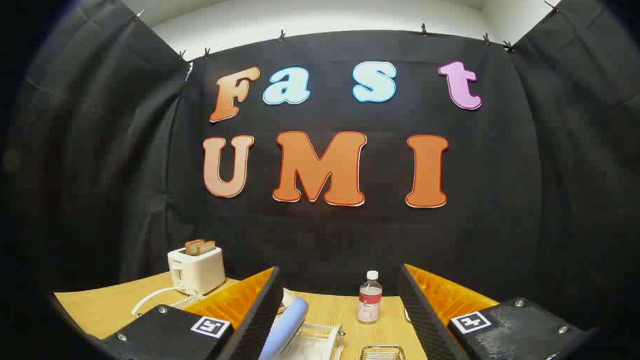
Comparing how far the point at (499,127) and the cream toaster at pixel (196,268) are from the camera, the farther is the point at (499,127).
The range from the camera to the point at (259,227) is 87.3 cm.
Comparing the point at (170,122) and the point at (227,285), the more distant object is the point at (170,122).
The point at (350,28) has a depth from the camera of 100.5 cm.
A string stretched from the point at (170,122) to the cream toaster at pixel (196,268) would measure 90.4 cm.
